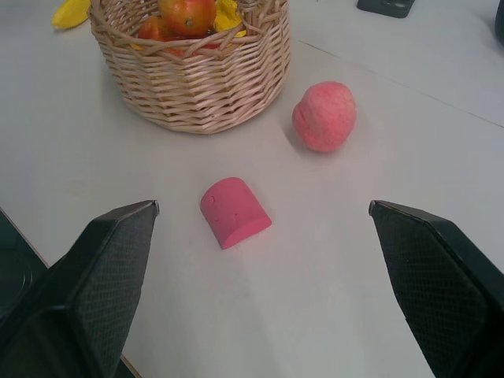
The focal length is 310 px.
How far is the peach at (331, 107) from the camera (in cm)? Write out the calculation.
Real size ≈ 6.4 cm
Edges: (306, 144), (346, 86)
Apparent size = √((346 - 306)² + (144 - 86)²) = 70 px
Distance = focal length · real size / apparent size = 310 · 6.4 / 70 = 28.3 cm
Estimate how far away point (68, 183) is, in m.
0.306
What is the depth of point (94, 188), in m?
0.300
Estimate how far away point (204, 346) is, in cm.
22.0
